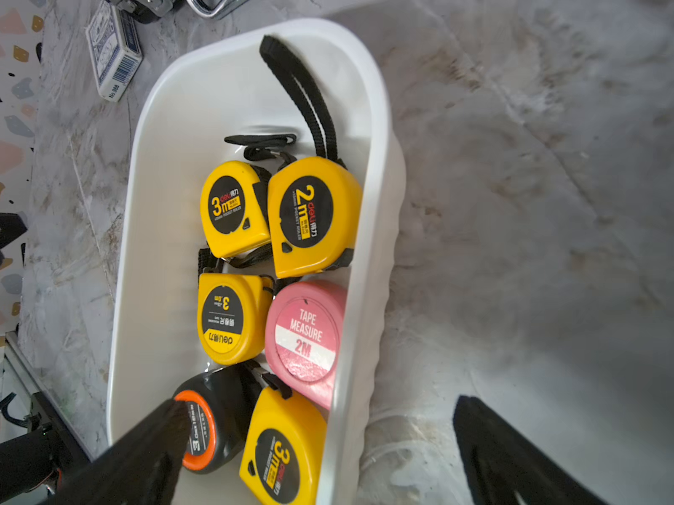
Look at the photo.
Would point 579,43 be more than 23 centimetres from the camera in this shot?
no
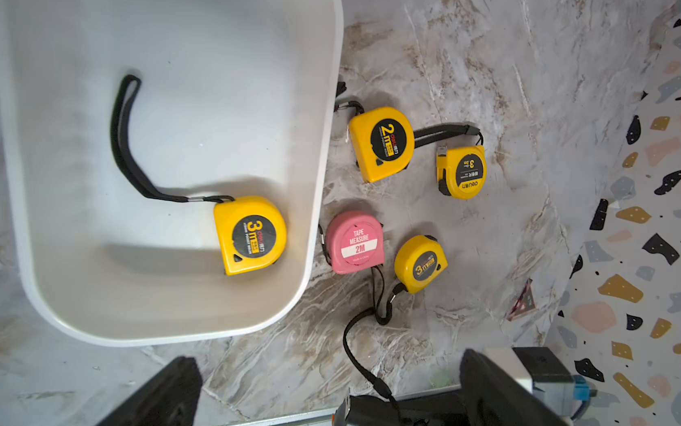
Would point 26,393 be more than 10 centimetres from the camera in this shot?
yes
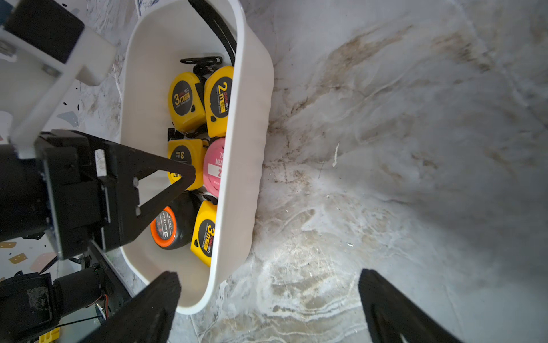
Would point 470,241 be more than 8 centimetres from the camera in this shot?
yes
